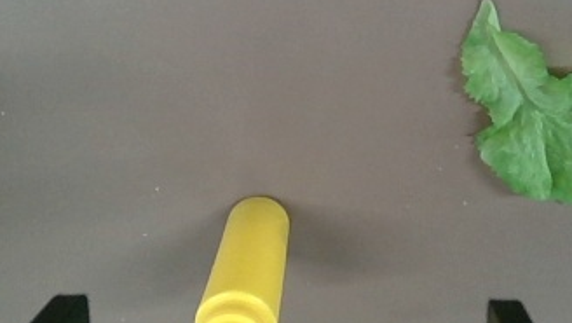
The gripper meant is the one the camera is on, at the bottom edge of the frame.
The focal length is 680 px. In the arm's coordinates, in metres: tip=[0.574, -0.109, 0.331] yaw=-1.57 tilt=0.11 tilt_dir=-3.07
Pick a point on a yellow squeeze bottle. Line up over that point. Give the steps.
Yellow squeeze bottle: pixel (239, 309)
Going straight down, the gripper lands at: (314, 47)
Offset right in the picture: about -0.043 m
Offset up in the picture: about -0.122 m
Picture right, in the arm's axes = (cos(yaw), sin(yaw)) = (cos(-1.57), sin(-1.57)) = (0.001, -1.000)
Picture up, in the arm's axes = (-sin(yaw), cos(yaw)) = (1.000, 0.001)
Move = offset right * picture right + offset up * picture up = -0.043 * (0.001, -1.000) + (-0.122) * (1.000, 0.001) = (-0.122, 0.043) m
New position = tip + move = (0.574, -0.109) + (-0.122, 0.043) = (0.452, -0.066) m
Length of the move = sqrt((-0.122)^2 + 0.043^2) = 0.129 m
Lined up before moving (within 0.02 m)? 0.129 >= 0.02, so no
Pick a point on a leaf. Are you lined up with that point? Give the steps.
Leaf: pixel (557, 140)
Going straight down, the gripper lands at: (314, 47)
Offset right in the picture: about 0.175 m
Offset up in the picture: about -0.070 m
Picture right, in the arm's axes = (cos(yaw), sin(yaw)) = (cos(-1.57), sin(-1.57)) = (0.001, -1.000)
Picture up, in the arm's axes = (-sin(yaw), cos(yaw)) = (1.000, 0.001)
Move = offset right * picture right + offset up * picture up = 0.175 * (0.001, -1.000) + (-0.070) * (1.000, 0.001) = (-0.070, -0.175) m
New position = tip + move = (0.574, -0.109) + (-0.070, -0.175) = (0.504, -0.284) m
Length of the move = sqrt((-0.070)^2 + (-0.175)^2) = 0.188 m
Lined up (within 0.02 m)? 0.188 >= 0.02, so no
